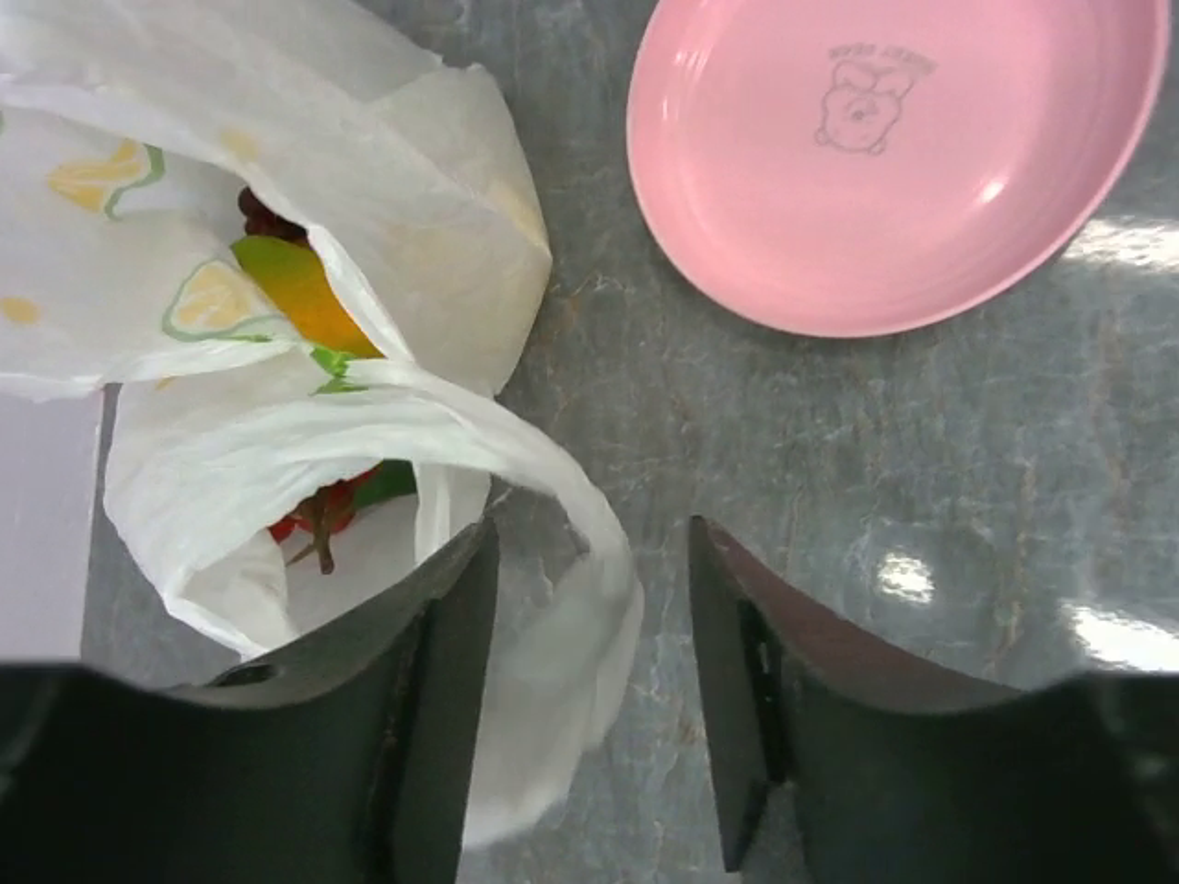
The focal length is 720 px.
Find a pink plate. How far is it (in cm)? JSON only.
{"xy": [737, 203], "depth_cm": 32.7}
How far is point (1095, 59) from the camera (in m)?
0.261
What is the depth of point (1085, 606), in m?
0.281
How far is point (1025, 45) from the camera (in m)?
0.276
